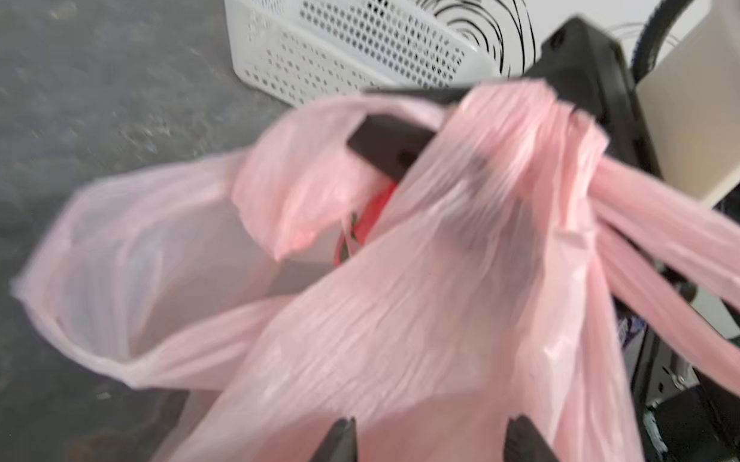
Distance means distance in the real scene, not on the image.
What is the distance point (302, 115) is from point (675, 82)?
0.387ft

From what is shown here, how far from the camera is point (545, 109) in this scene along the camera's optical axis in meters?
0.103

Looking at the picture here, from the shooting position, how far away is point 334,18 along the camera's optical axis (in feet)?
1.980

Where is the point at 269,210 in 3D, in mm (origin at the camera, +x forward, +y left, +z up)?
(130, 30, 6)

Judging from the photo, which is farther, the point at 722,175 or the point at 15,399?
the point at 15,399

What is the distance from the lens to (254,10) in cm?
38.7

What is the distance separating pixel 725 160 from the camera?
97 millimetres

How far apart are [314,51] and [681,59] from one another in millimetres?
356

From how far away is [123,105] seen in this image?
392mm

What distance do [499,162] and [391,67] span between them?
0.573 meters

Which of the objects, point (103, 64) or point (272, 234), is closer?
point (272, 234)

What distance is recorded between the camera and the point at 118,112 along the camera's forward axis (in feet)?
1.271

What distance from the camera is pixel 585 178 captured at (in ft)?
0.310

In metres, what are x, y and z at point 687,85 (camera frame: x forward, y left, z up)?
(0.109, -0.098, 0.042)

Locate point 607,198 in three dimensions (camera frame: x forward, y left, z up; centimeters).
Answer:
(9.7, -6.2, 0.8)

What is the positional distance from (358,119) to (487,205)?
42 mm

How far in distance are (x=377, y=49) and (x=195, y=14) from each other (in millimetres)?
247

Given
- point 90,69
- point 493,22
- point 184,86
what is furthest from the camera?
point 493,22

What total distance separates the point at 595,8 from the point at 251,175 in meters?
0.659

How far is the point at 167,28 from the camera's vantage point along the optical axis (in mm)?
484

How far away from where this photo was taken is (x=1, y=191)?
308 mm

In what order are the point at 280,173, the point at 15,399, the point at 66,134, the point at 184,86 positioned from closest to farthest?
the point at 280,173, the point at 15,399, the point at 66,134, the point at 184,86

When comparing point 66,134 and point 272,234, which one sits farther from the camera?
point 66,134
